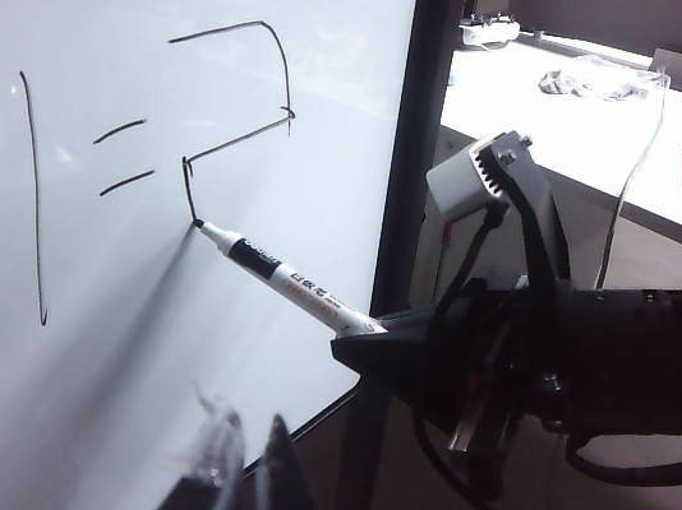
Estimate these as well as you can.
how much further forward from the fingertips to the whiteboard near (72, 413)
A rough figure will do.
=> 16 centimeters
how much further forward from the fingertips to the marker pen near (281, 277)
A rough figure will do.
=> 19 centimeters
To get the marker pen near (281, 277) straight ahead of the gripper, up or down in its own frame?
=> down
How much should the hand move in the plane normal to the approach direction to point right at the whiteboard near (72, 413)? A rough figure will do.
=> 13 centimeters left, then 18 centimeters down
